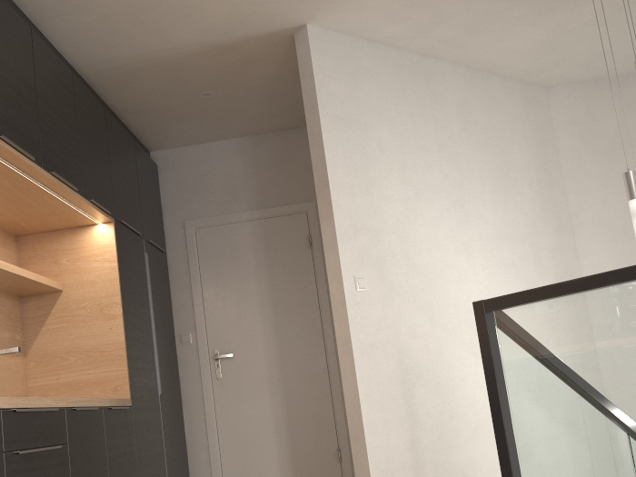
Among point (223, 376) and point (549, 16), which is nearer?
point (549, 16)

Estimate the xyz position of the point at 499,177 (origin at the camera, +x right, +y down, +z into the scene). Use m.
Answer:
(1.16, -0.39, 5.25)

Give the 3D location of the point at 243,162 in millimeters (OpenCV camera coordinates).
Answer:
(-555, -562, 5952)

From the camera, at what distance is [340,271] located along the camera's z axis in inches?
163

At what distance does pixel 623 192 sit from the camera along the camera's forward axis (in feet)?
18.7

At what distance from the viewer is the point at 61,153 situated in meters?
3.94

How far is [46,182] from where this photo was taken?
3.79m

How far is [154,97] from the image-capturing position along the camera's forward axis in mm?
5059

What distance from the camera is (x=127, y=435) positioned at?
428cm

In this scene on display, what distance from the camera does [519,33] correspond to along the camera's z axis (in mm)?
4923

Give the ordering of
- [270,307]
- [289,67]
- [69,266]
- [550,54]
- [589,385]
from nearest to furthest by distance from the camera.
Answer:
[589,385] → [69,266] → [289,67] → [550,54] → [270,307]

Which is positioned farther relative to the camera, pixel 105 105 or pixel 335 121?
pixel 105 105

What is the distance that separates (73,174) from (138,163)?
4.53 feet

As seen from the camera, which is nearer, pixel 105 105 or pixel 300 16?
pixel 300 16

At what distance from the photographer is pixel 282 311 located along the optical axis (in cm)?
571

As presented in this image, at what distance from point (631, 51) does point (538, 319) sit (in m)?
3.10

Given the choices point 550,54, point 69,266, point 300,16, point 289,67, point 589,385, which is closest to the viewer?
point 589,385

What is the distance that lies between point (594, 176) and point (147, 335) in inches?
128

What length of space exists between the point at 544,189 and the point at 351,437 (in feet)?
8.06

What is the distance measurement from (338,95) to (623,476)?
2.48 metres

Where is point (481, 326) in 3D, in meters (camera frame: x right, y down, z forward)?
(0.65, 0.35, 3.22)

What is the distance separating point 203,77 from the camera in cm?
488

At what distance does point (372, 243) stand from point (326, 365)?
61.8 inches
